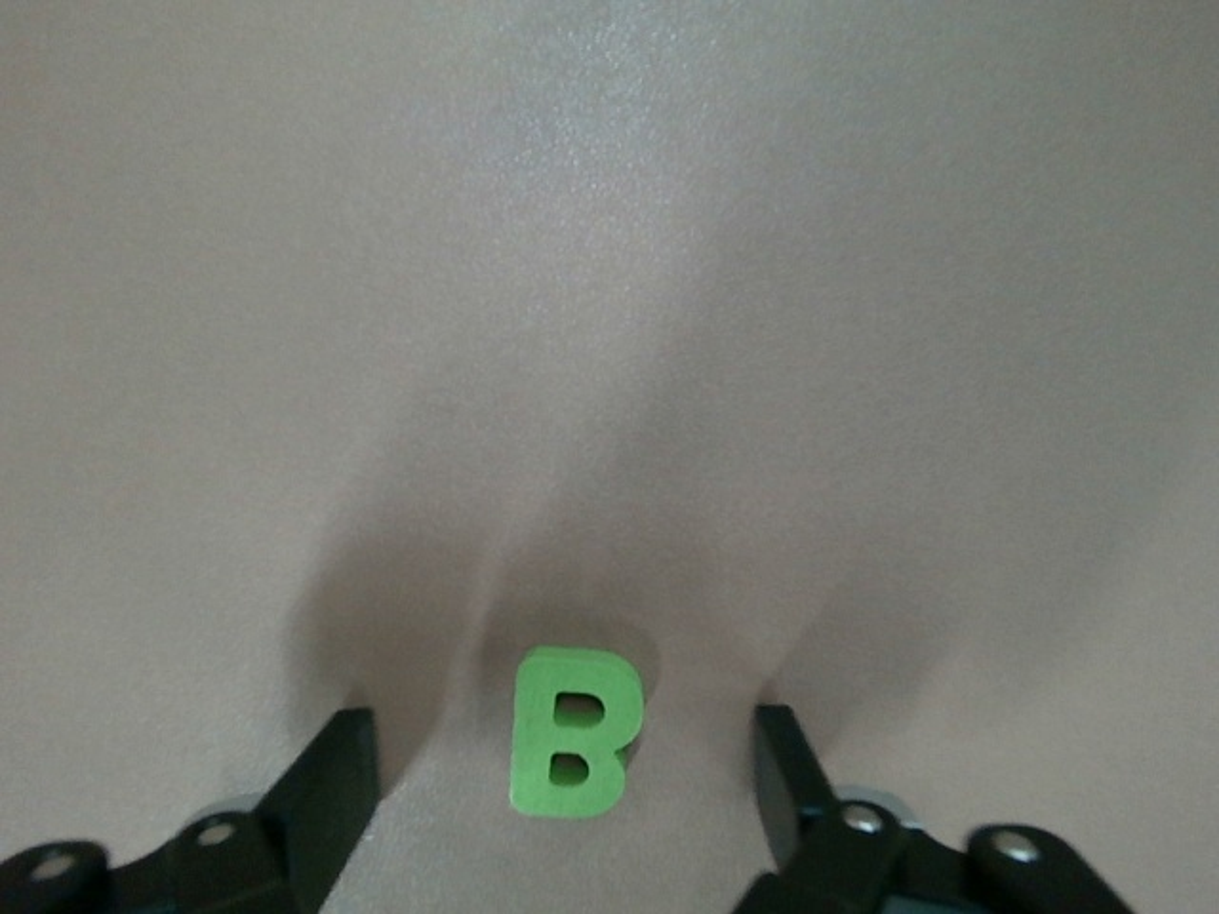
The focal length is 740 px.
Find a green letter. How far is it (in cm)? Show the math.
Position in the image: (578, 724)
Endpoints: (572, 818), (582, 650)
Size in the image = √((582 − 572)² + (818 − 650)²) = 168 px
Real size ≈ 3.2 cm
Depth = focal length × real size ÷ size in the image = 740 × 3.2 ÷ 168 = 14.1 cm
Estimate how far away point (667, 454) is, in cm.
14.5
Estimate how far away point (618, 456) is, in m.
0.145
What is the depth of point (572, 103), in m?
0.142
